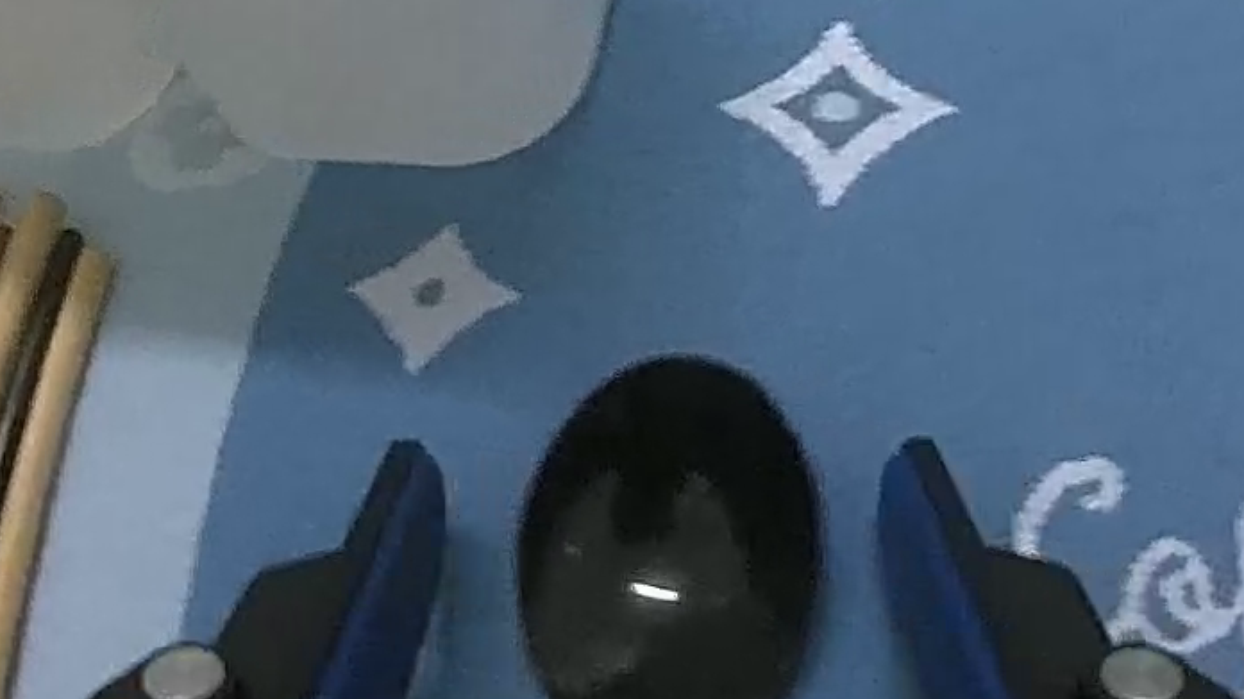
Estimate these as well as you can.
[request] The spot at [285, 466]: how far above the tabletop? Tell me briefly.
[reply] It's 0.0cm up.
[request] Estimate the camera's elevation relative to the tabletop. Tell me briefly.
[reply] The camera is at 12.8cm.
